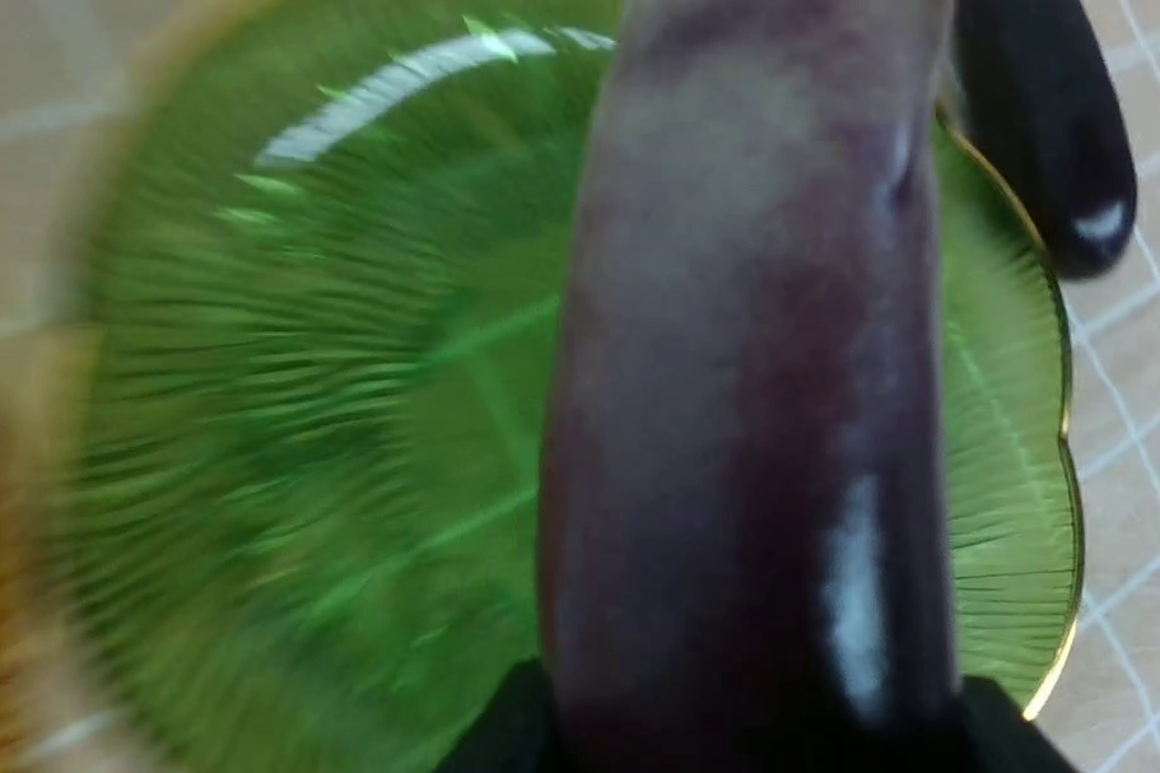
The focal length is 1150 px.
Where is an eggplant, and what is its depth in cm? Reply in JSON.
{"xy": [748, 594], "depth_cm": 9.3}
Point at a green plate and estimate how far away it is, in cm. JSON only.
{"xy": [329, 237], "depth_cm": 27.4}
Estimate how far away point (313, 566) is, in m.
0.260
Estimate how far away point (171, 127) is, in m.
0.268
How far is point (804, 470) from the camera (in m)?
0.093
